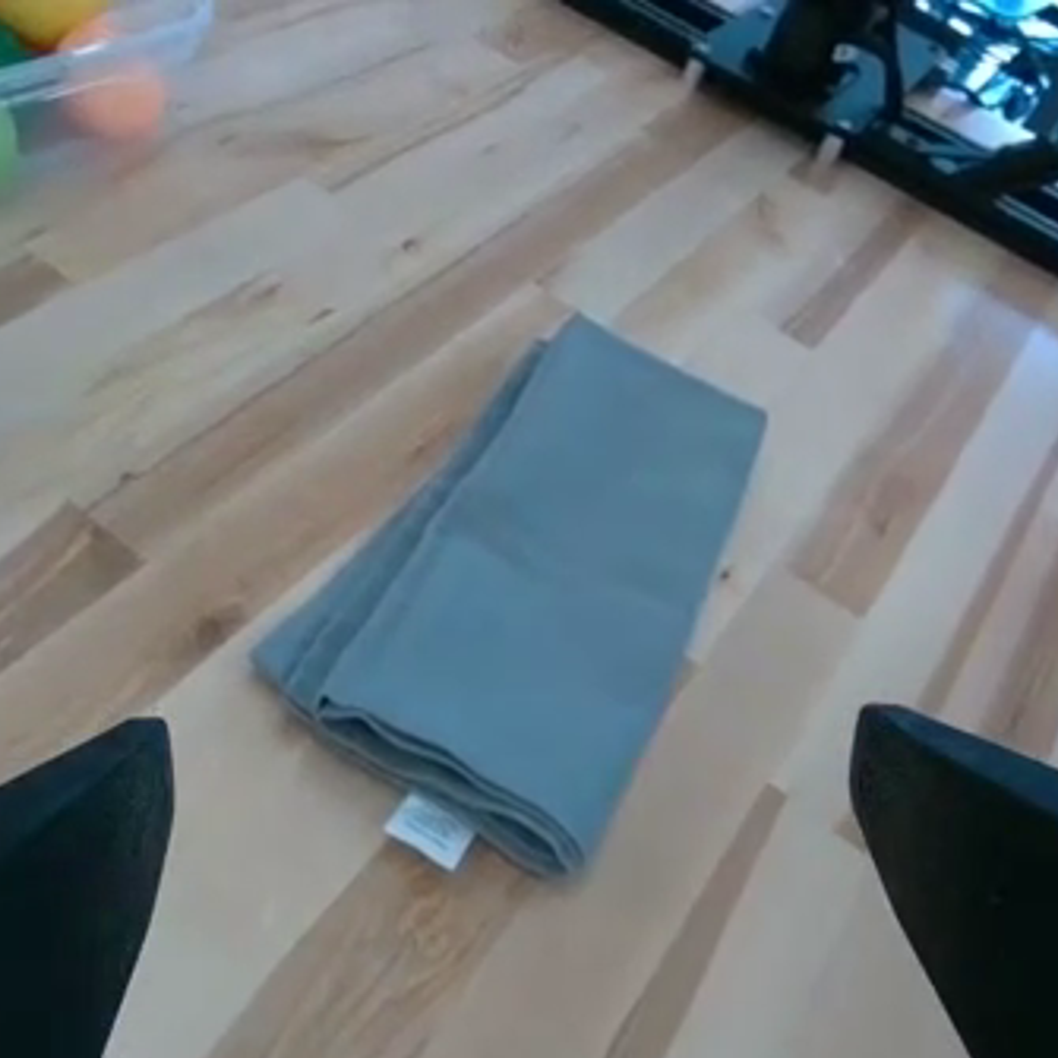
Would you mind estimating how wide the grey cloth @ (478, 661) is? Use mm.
122 millimeters
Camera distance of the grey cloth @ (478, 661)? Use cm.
35.1 centimeters
